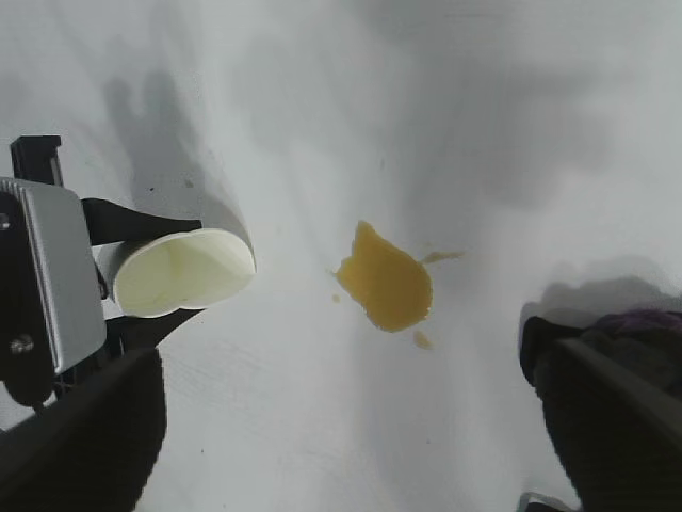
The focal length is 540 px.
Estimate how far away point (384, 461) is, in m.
0.31
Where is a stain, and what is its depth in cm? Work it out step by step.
Pixel: (386, 284)
Endpoints: (349, 257), (426, 315)
Span in the image = √((426 − 349)² + (315 − 257)²) = 96 px
Physical span ≈ 5.2 cm
Distance = focal length × physical span / span in the image = 540 × 5.2 / 96 = 29.2 cm
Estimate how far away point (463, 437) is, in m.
0.28
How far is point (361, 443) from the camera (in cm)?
31.8
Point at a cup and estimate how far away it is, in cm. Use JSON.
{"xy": [182, 272], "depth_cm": 28.9}
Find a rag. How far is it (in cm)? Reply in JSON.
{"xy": [646, 319], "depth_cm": 21.0}
